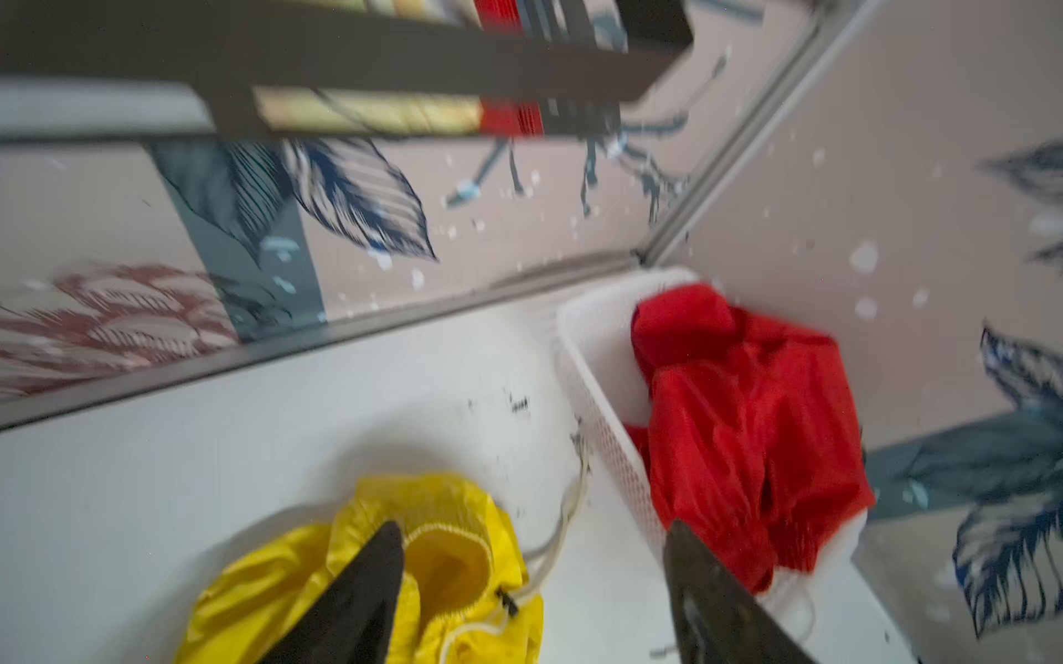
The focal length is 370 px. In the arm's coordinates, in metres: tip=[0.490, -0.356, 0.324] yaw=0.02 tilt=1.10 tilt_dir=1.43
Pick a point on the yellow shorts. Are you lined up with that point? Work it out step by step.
Yellow shorts: at (461, 518)
Where the gripper would land if it went straight down: (425, 583)
Offset right in the picture ≈ 0.018 m
Offset up in the picture ≈ 0.039 m
Picture right, in the arm's axes = (cos(yaw), sin(yaw)) = (cos(0.02), sin(0.02)) = (1.000, 0.020)
Picture up, in the arm's axes = (-sin(yaw), cos(yaw)) = (-0.020, 1.000)
Move = offset right × picture right + offset up × picture up = 0.018 × (1.000, 0.020) + 0.039 × (-0.020, 1.000) = (0.017, 0.039) m
New position = tip + move = (0.490, -0.356) + (0.017, 0.039) = (0.507, -0.317) m
Length of the move = √(0.017² + 0.039²) = 0.043 m
Lined up (within 0.02 m)? 0.043 ≥ 0.02, so no
